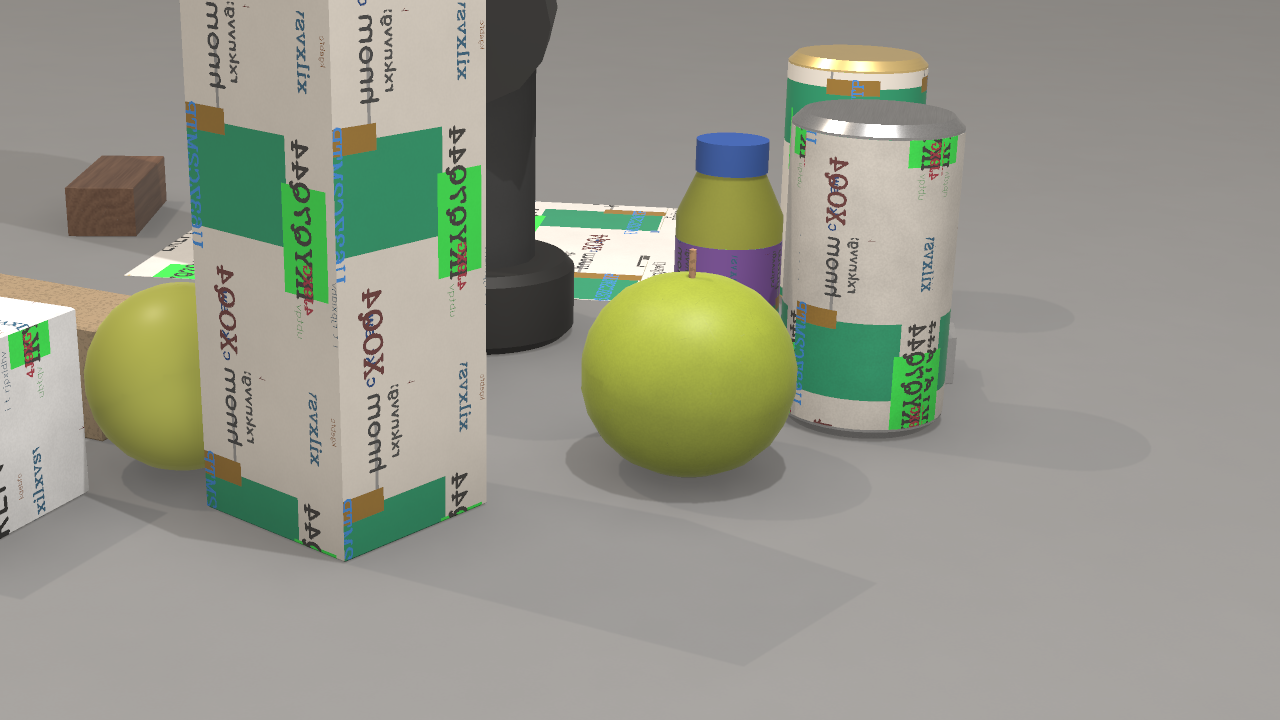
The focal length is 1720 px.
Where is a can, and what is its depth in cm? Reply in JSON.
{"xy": [871, 263], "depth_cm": 63.9}
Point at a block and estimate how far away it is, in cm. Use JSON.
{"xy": [116, 196], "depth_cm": 92.9}
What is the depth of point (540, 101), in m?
1.397
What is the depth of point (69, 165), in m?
1.110
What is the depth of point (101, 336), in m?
0.590
